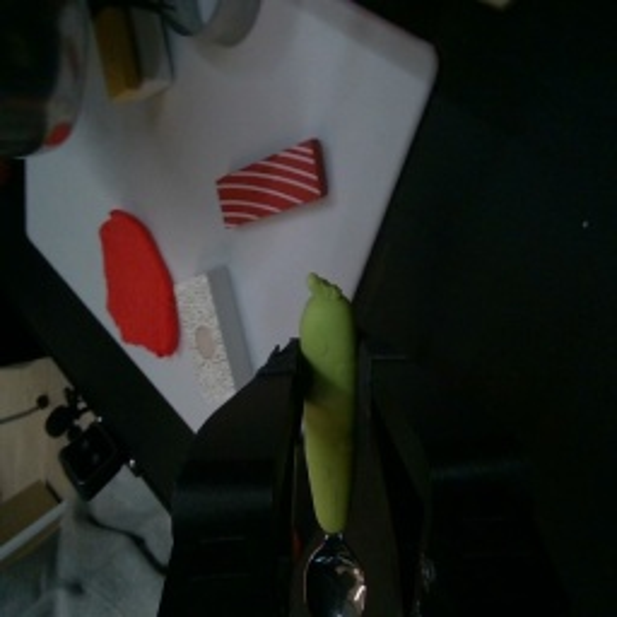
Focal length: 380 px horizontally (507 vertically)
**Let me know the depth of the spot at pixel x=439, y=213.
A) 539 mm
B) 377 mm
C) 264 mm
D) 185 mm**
D) 185 mm

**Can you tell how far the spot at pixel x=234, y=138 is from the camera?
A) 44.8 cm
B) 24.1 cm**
B) 24.1 cm

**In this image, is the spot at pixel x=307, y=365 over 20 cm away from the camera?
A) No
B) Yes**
A) No

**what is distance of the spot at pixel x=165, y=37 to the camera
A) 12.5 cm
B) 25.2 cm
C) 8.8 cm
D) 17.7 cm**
B) 25.2 cm

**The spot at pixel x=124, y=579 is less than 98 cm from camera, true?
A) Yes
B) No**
A) Yes

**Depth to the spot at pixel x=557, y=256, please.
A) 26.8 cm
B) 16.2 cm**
B) 16.2 cm

